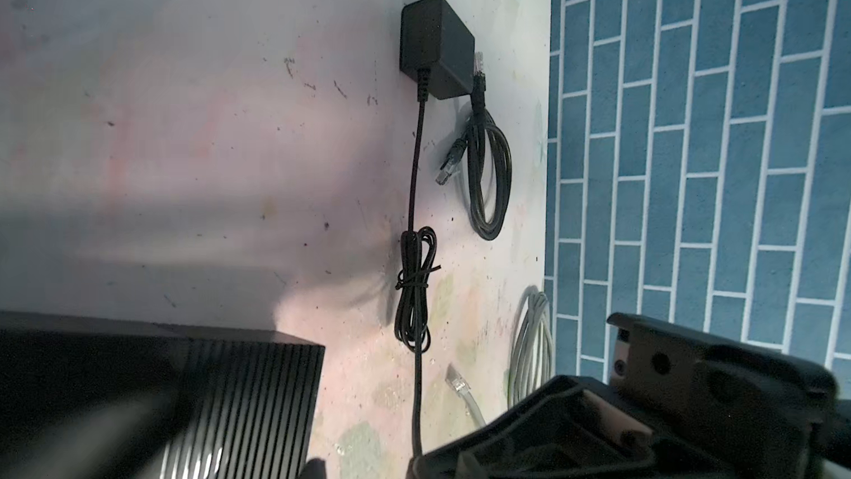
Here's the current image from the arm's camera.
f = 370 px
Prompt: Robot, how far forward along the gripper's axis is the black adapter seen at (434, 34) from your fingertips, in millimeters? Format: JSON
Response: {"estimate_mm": 171}

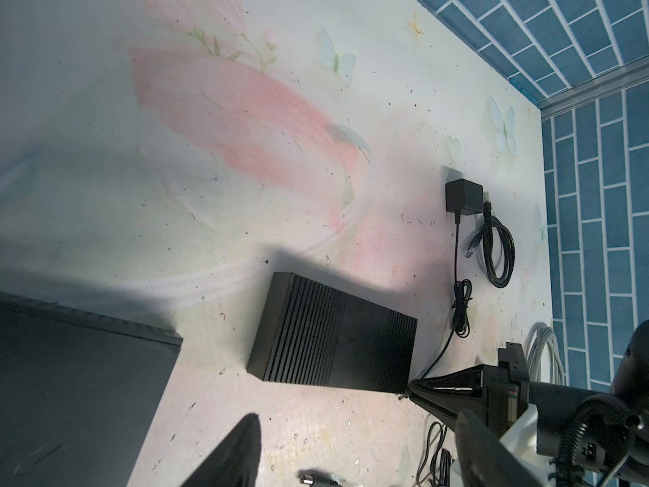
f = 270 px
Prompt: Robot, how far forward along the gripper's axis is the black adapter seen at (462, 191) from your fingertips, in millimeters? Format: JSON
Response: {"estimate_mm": 273}

